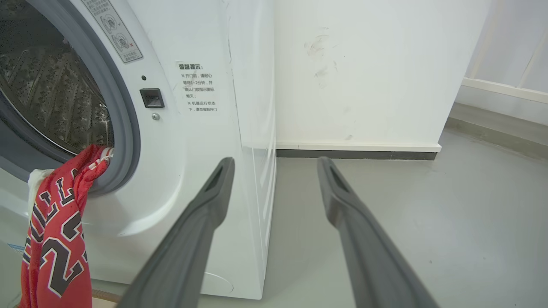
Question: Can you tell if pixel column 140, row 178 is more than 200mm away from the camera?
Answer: Yep.

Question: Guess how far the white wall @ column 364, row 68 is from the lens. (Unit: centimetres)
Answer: I'd estimate 73.0cm.

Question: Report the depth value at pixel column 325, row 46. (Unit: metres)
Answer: It's about 0.709m away.

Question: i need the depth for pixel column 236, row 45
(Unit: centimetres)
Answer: Pixel column 236, row 45 sits about 20.2cm away.

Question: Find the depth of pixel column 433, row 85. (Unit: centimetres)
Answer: It's roughly 73.5cm from the lens.

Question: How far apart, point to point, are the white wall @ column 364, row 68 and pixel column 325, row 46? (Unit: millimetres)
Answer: Looks like 156mm.

